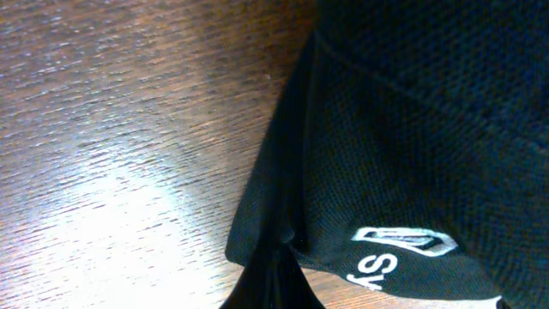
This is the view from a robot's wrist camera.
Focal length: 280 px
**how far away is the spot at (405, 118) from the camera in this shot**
About 0.069 m

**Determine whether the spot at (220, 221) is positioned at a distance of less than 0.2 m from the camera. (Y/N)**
Y

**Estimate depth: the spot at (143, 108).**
About 0.071 m

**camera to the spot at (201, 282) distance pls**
About 0.114 m

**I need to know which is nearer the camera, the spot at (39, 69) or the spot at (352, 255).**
The spot at (39, 69)

